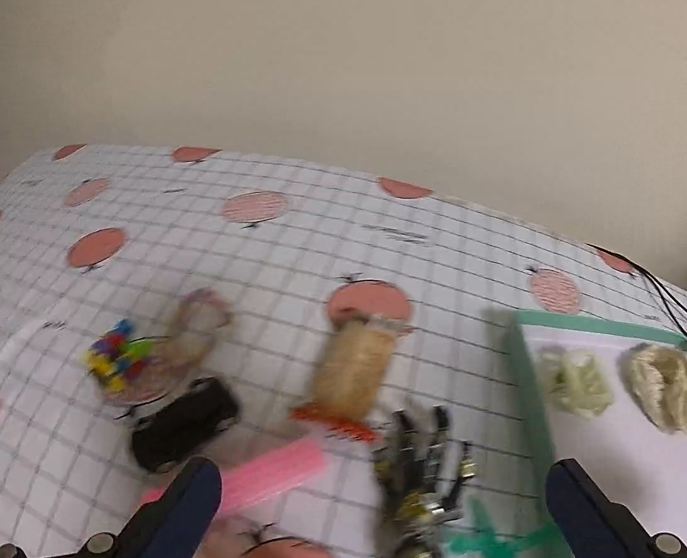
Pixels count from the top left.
<question>The spot at pixel 381,471 and the spot at pixel 457,159: which is further from the camera?
1) the spot at pixel 457,159
2) the spot at pixel 381,471</question>
<answer>1) the spot at pixel 457,159</answer>
<question>What's the z-distance of the glittery dark hair clip at 422,489 from the camera?
1) 2 inches
2) 1 inch
3) 7 inches
4) 3 inches</question>
<answer>3) 7 inches</answer>
<question>Range to the spot at pixel 137,245?
1) 4 inches
2) 14 inches
3) 7 inches</question>
<answer>2) 14 inches</answer>
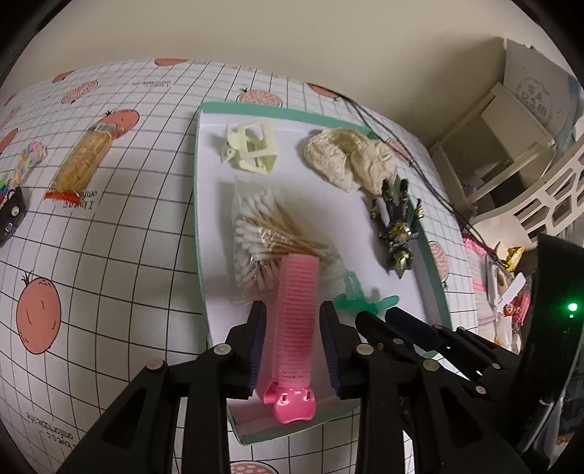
<question>The cream hair clip at 252,150 and the pink hair roller at 296,310: which is further from the camera?
1) the pink hair roller
2) the cream hair clip</question>
<answer>2) the cream hair clip</answer>
<question>What's the z-distance of the spot at pixel 188,335 from the camera?
1) 3 inches
2) 5 inches</question>
<answer>2) 5 inches</answer>
<question>Range to the green-rimmed white tray at 292,117?
1) 14 inches
2) 9 inches</question>
<answer>2) 9 inches</answer>
